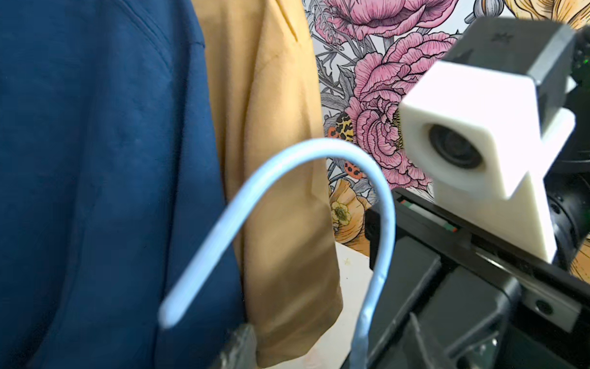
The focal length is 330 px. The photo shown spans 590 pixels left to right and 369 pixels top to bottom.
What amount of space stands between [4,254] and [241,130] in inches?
5.80

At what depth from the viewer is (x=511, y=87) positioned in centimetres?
7.6

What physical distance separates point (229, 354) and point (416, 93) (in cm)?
8.1

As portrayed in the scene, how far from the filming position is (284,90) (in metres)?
0.17

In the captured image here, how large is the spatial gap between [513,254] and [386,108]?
611 mm

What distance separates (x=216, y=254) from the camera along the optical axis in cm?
6.7

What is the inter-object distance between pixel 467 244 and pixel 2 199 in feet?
0.77

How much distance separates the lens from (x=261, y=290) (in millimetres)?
230

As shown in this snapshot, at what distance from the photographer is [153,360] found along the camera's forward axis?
0.719 feet

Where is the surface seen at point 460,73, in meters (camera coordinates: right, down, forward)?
(0.048, -0.030, 0.087)

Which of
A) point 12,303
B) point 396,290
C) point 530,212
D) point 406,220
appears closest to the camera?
point 530,212

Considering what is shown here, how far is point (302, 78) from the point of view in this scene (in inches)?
6.84

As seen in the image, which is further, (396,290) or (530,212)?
(396,290)

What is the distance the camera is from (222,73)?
0.610 feet

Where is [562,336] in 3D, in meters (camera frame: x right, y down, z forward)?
(0.099, 0.053, 0.114)

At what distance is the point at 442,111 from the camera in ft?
0.27

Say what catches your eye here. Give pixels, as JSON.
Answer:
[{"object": "light-blue hanger", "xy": [385, 230]}]

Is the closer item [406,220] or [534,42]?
[534,42]
